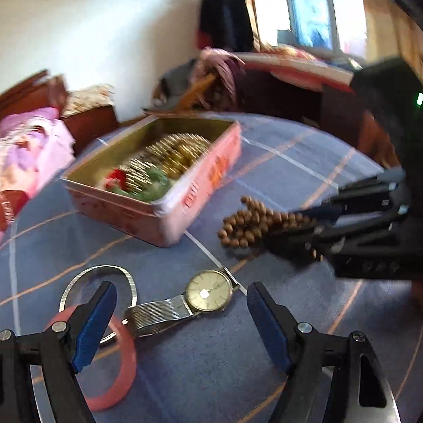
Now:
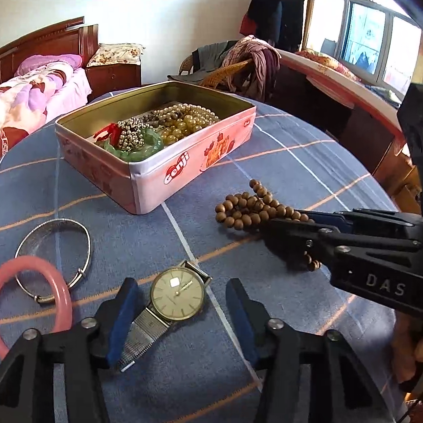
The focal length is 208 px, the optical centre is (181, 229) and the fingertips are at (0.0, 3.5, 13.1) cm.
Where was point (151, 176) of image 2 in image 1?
[173, 210]
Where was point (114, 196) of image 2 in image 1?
[141, 235]
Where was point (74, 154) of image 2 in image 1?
[90, 205]
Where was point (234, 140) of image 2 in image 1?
[229, 159]
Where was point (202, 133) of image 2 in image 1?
[201, 160]
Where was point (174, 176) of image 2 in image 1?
[190, 205]
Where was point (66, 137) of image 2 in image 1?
[79, 191]
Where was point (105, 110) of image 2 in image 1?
[104, 158]
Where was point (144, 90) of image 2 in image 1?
[133, 131]
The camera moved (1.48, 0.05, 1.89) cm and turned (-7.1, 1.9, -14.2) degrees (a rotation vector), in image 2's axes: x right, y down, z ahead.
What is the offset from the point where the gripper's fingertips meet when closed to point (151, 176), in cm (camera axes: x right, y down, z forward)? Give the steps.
In image 1: (173, 210)
Lens distortion: small
With the camera's turn undone = (173, 210) rotated by (7.1, -1.9, 14.2) degrees = (174, 182)
Parallax in x = 174 - 151 = 23 px
Pixels from centre = 174 - 181 = -7 px
Depth = (focal length * move right - pixels from centre * move ahead) / parallax = (208 * 1.48 - (-7) * 1.89) / 23 = (307.84 - (-13.23)) / 23 = 321.07 / 23 = 14.0 cm
Right of the camera = (x - centre x) * depth / focal length = (151 - 181) * 14.0 / 208 = -2.0 cm
Down from the camera = (y - centre y) * depth / focal length = (176 - 229) * 14.0 / 208 = -3.6 cm
Offset = (right, down, depth) - fingertips = (-2.0, -3.6, 14.0) - (0.0, 3.5, 13.1) = (-2.0, -7.1, 0.9) cm
If I closed now, would that point be between the fingertips? no
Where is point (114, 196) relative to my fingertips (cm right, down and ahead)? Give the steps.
In image 1: (141, 235)
Lens distortion: small
With the camera's turn undone = (141, 235) rotated by (7.1, -1.9, 14.2) degrees = (137, 198)
Parallax in x = 137 - 114 = 23 px
Pixels from centre = 137 - 181 = -44 px
Depth = (focal length * move right - pixels from centre * move ahead) / parallax = (208 * 1.48 - (-44) * 1.89) / 23 = (307.84 - (-83.16)) / 23 = 391 / 23 = 17.0 cm
Right of the camera: about -5.7 cm
Down from the camera: about -2.8 cm
Offset = (right, down, depth) - fingertips = (-5.7, -2.8, 17.0) - (0.0, 3.5, 13.1) = (-5.7, -6.3, 3.9) cm
If I closed now, would that point be between the fingertips? no
